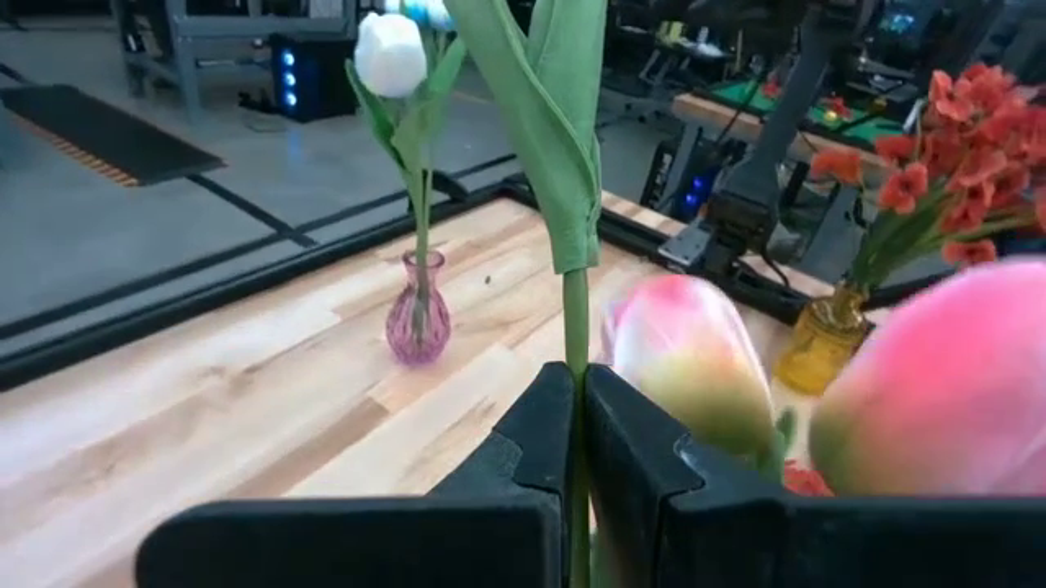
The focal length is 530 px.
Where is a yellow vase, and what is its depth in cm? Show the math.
Pixel: (829, 332)
Edges: (799, 392), (851, 288)
Span in pixels = √((851 - 799)² + (392 - 288)²) = 116 px
Actual span ≈ 12.8 cm
Depth = focal length × actual span / span in pixels = 530 × 12.8 / 116 = 58.5 cm
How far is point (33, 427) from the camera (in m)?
0.390
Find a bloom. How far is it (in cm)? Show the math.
Pixel: (389, 59)
Edges: (355, 55), (425, 55)
Span in pixels = 425 - 355 = 70 px
Actual span ≈ 3.6 cm
Depth = focal length × actual span / span in pixels = 530 × 3.6 / 70 = 27.3 cm
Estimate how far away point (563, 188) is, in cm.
10.8
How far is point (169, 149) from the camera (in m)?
2.752
